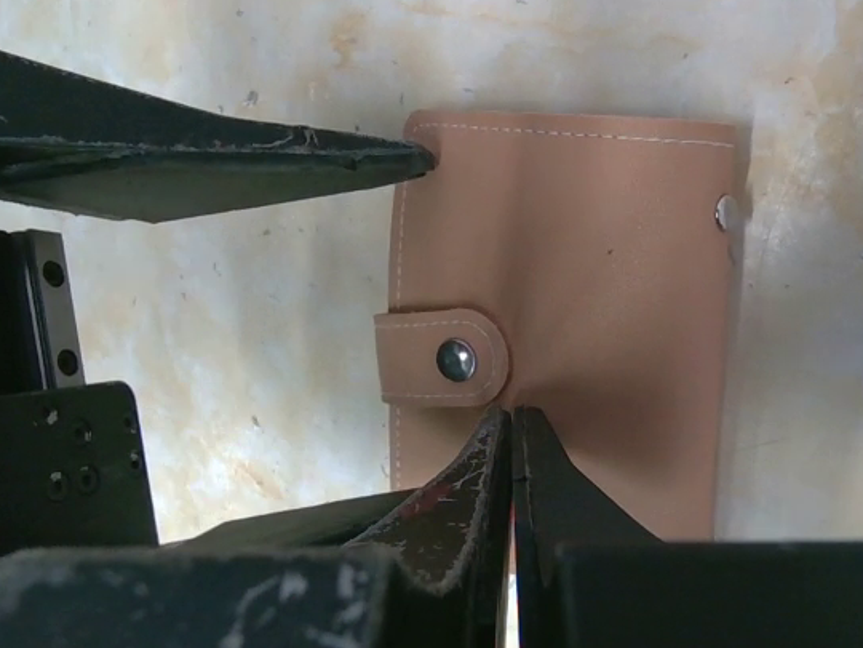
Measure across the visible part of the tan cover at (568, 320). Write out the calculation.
Actual span ≈ 7.6 cm
Opposite edges: (390, 306), (727, 333)
Span in the image = √((727 - 390)² + (333 - 306)²) = 338 px
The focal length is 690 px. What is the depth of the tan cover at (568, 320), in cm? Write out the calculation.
Depth = focal length · actual span / span in the image = 690 · 7.6 / 338 = 15.5 cm
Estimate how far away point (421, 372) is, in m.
0.157
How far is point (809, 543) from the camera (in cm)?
3.4
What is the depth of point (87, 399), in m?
0.146
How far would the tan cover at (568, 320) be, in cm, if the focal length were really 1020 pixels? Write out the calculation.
Depth = focal length · actual span / span in the image = 1020 · 7.6 / 338 = 22.9 cm
